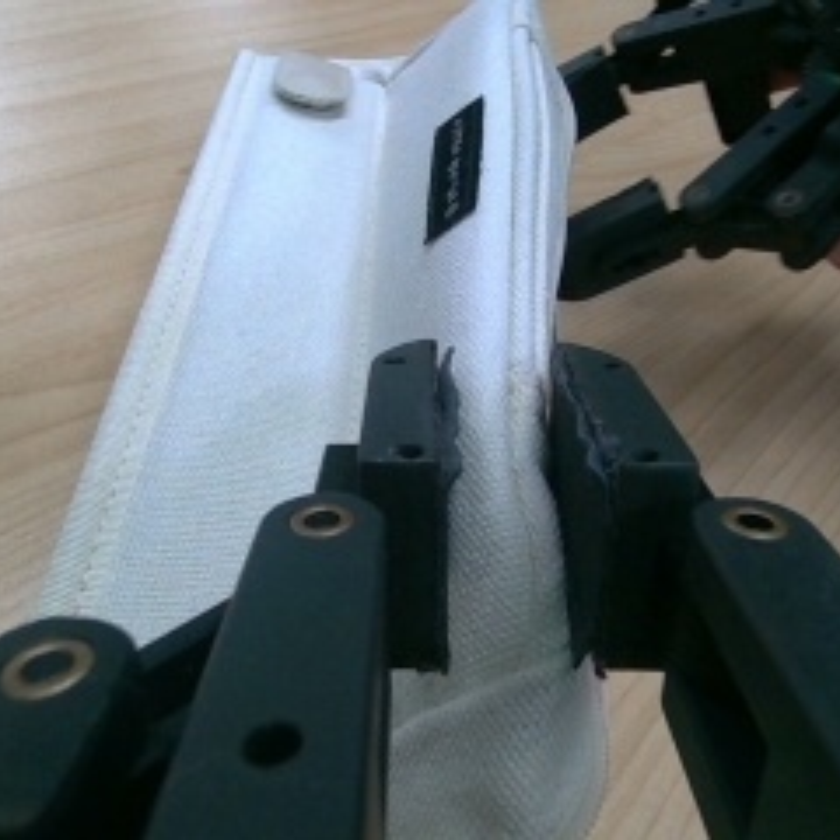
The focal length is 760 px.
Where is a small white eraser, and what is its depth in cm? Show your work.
Pixel: (309, 78)
Opposite edges: (278, 71), (348, 95)
Apparent span = √((348 - 278)² + (95 - 71)²) = 74 px
Actual span ≈ 2.4 cm
Distance = focal length × actual span / apparent span = 760 × 2.4 / 74 = 24.6 cm
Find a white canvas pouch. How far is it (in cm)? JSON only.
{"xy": [309, 274], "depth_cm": 21.1}
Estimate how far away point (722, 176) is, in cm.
18.6
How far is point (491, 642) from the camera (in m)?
0.099
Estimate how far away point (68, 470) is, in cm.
17.4
